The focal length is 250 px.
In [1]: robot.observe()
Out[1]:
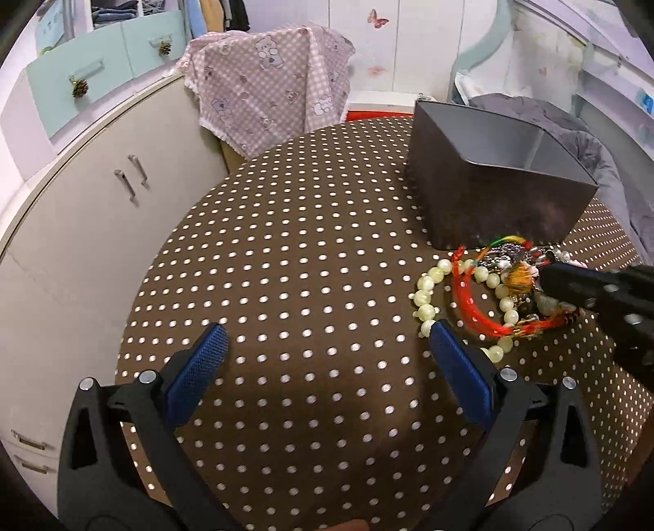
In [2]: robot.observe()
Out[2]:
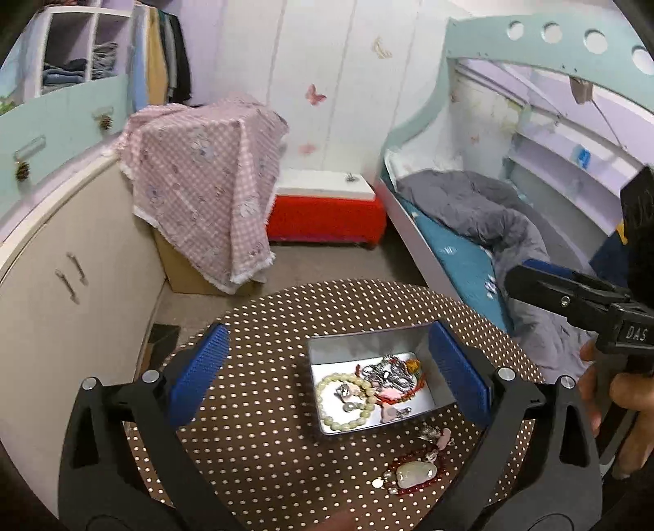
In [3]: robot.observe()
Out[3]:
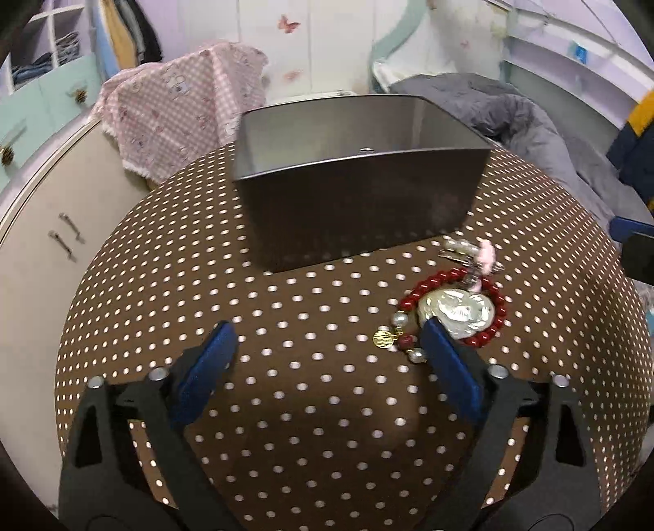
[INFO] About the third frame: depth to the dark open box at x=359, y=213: 5 inches.
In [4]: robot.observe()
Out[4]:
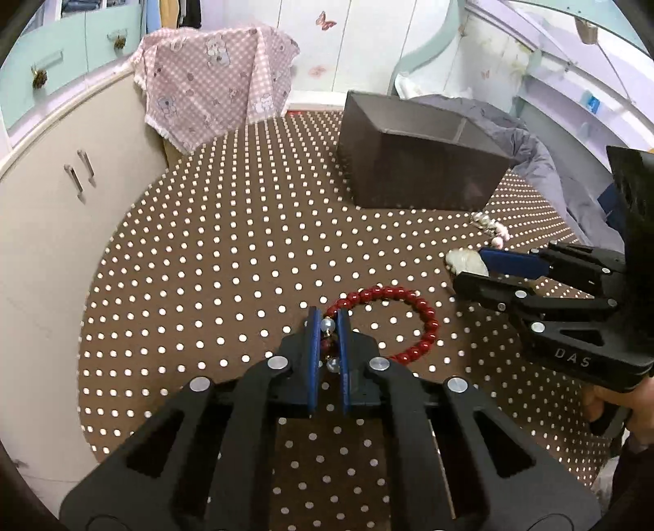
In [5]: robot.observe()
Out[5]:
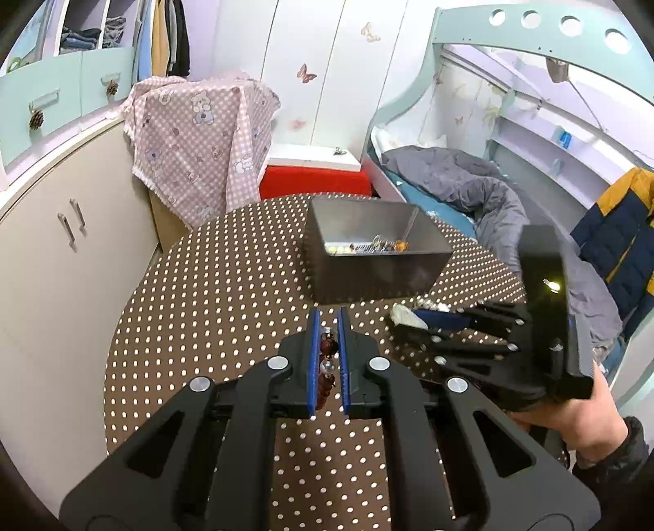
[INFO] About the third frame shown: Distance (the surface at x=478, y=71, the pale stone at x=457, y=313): 84 inches.
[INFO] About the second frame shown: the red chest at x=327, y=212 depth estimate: 55 inches.
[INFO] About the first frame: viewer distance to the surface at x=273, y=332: 5 inches.
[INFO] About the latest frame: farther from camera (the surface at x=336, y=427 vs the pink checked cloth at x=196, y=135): The pink checked cloth at x=196, y=135.
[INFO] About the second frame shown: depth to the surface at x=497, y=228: 38 inches.
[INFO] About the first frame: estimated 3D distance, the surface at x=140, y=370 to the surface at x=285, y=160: 8 inches.
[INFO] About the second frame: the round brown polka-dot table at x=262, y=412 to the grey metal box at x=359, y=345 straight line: 5 inches.
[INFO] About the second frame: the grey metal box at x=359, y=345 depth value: 10 inches.
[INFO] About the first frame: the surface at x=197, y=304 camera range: 5 inches.
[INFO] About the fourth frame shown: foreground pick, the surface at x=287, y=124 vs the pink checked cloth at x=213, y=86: The surface at x=287, y=124.
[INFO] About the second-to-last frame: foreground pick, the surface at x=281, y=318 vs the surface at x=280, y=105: The surface at x=281, y=318.
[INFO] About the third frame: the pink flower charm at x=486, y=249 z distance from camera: 5 inches.
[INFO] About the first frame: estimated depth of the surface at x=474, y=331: 5 inches.
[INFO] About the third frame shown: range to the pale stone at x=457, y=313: 5 inches.
